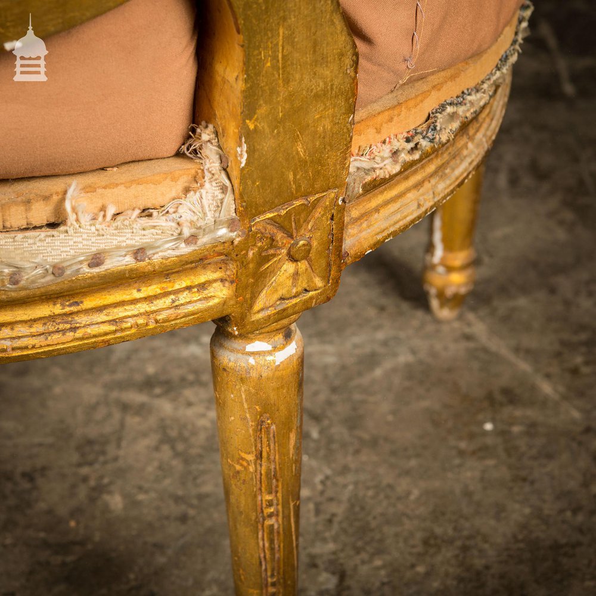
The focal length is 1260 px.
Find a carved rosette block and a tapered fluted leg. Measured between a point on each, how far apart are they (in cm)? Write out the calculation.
Carved rosette block: pixel (289, 260), depth ≈ 68.2 cm
Tapered fluted leg: pixel (452, 250), depth ≈ 124.8 cm
Offset in the image plane ≈ 16.0 cm
Depth offset = 124.8 - 68.2 = 56.6 cm
Straight-line distance = sqrt(offset in the image plane^2 + depth offset^2) = sqrt(16.0^2 + 56.6^2) = 58.8 cm
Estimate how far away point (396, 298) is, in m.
1.350
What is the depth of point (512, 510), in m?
1.036
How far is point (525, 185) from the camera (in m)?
1.591
